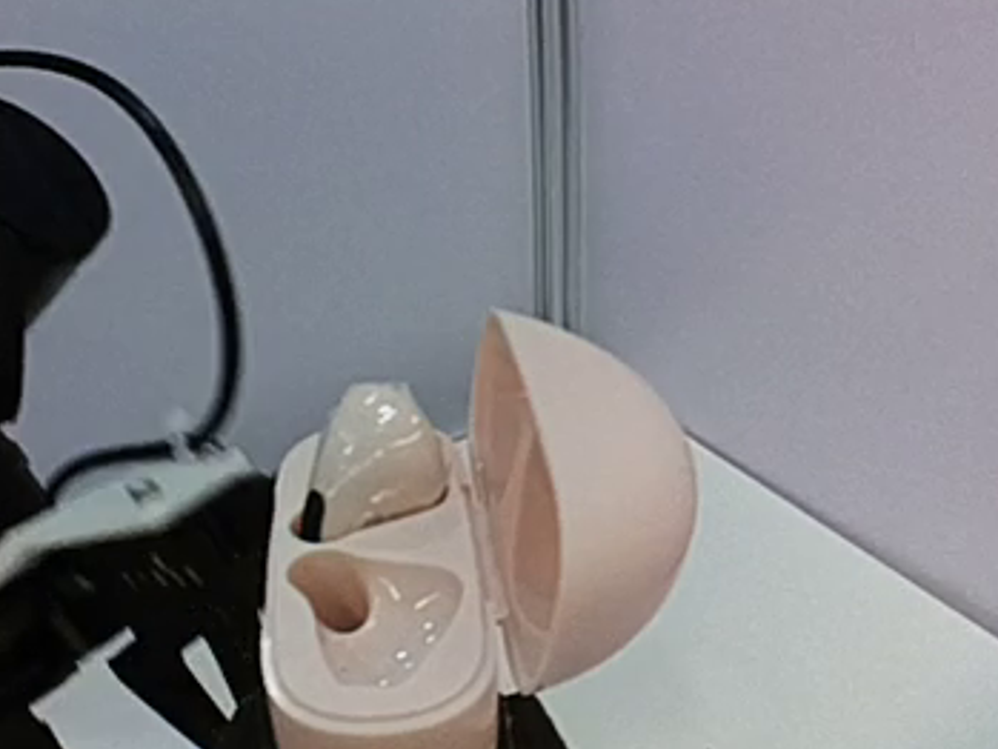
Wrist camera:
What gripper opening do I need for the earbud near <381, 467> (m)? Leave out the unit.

0.013

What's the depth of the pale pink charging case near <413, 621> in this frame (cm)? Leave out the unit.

7.7

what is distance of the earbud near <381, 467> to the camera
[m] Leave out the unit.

0.090

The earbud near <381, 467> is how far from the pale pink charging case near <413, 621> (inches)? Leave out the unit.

0.7

